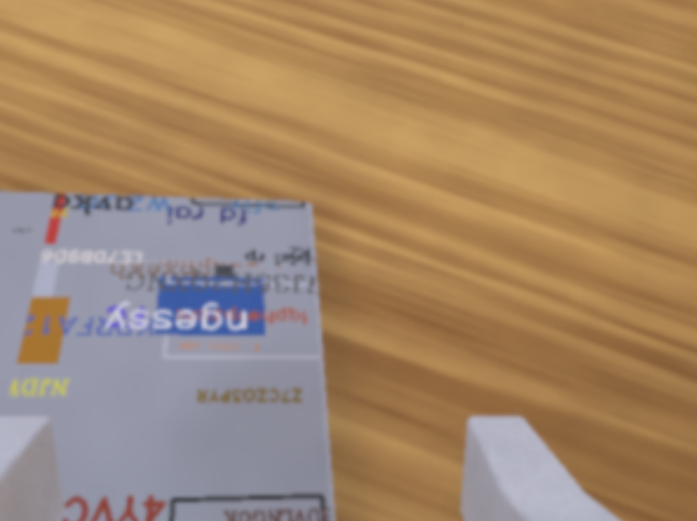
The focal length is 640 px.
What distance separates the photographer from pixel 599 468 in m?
0.165

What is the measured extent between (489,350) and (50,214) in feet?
0.425

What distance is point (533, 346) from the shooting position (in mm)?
185

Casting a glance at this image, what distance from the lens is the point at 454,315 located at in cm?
18.7

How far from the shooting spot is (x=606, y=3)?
0.311 meters

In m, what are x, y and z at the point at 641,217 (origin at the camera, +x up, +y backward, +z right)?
(0.015, -0.225, 0.101)

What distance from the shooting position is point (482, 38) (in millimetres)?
278

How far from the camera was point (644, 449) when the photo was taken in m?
0.170

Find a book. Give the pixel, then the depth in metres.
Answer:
(146,425), 0.143 metres

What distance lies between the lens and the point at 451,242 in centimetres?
20.5

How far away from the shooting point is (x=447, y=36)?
0.902 feet

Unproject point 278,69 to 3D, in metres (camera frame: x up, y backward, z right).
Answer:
(0.072, -0.245, -0.027)

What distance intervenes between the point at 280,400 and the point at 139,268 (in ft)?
0.176
